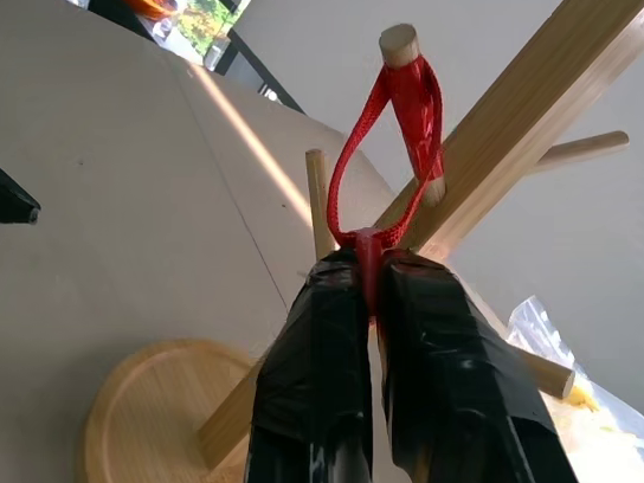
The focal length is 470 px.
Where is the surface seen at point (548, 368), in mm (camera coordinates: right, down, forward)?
(62, 35, 128)

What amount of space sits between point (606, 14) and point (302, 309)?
120 mm

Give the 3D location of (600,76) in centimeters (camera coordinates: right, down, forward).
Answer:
(7.7, -4.6, 12.8)

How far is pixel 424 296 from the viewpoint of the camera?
0.073m

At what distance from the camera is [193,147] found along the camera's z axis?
0.458 meters

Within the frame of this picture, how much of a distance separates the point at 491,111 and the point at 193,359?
7.63 inches

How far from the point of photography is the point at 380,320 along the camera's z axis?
8.5 centimetres

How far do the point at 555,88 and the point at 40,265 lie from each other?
0.254m

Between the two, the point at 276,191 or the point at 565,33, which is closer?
the point at 565,33

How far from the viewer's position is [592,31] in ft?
0.408

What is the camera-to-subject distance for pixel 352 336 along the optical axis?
6.6 centimetres

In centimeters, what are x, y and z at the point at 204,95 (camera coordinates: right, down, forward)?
(-14.8, -18.4, 57.8)

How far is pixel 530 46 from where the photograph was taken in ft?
0.436

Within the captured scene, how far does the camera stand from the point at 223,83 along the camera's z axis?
65.7 centimetres

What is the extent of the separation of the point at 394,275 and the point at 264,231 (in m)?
0.346

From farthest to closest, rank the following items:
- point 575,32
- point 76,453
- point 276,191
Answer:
1. point 276,191
2. point 76,453
3. point 575,32

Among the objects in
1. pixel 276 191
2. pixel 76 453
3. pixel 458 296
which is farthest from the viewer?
pixel 276 191

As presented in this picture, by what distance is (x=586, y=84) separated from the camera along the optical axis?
12.7cm

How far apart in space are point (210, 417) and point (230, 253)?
0.542 feet

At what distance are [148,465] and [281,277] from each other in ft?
0.650

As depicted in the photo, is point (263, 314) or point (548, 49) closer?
point (548, 49)

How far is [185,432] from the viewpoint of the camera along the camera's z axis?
22.3cm

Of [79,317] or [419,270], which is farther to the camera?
[79,317]
